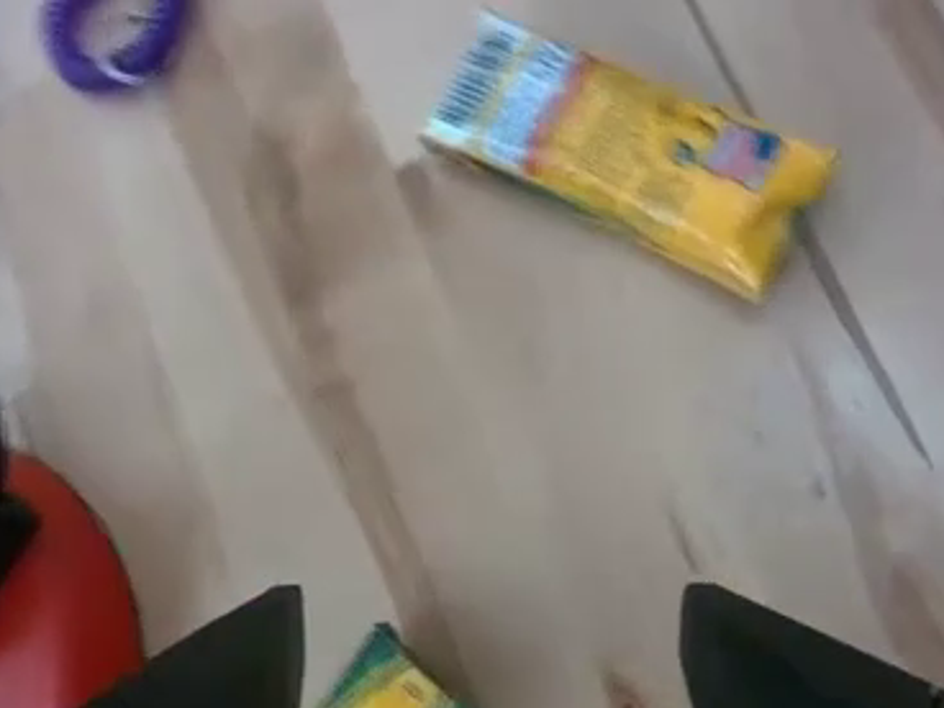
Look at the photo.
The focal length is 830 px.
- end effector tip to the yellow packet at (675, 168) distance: 12.2 centimetres
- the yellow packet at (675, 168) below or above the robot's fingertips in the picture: above
